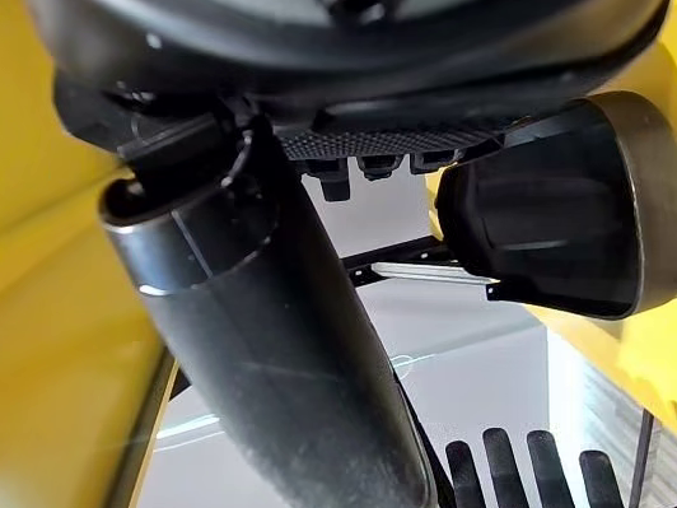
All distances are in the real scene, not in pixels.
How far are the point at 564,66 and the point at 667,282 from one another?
233 mm

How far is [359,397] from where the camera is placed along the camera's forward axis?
7.4 centimetres

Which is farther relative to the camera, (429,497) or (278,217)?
(429,497)

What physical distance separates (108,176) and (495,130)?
0.388 m

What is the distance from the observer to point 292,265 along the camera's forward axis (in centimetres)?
6.3

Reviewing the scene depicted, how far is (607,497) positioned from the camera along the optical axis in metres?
0.222

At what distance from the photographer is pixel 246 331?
6.3 cm

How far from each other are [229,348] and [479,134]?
5.9 cm

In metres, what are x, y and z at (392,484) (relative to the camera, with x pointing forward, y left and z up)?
(0.083, -0.012, -0.049)

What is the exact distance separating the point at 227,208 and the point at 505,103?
0.046 metres

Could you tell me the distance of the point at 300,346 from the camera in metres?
0.067

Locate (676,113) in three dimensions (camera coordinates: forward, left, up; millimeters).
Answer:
(214, -188, 78)

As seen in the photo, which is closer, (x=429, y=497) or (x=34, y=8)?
(x=34, y=8)

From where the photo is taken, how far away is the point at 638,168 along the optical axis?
0.692ft

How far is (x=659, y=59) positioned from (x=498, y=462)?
257 millimetres

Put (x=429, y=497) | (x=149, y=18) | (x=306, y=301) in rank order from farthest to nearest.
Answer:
(x=429, y=497), (x=306, y=301), (x=149, y=18)

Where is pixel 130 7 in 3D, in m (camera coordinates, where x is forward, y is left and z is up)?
(0.042, 0.023, 0.027)

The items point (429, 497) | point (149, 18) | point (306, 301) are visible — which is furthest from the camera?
point (429, 497)

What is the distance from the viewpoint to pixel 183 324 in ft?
0.203

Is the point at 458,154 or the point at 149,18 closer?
the point at 149,18

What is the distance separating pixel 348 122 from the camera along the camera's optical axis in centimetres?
6.5

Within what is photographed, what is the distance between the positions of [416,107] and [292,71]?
0.071ft

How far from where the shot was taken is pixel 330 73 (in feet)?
0.164
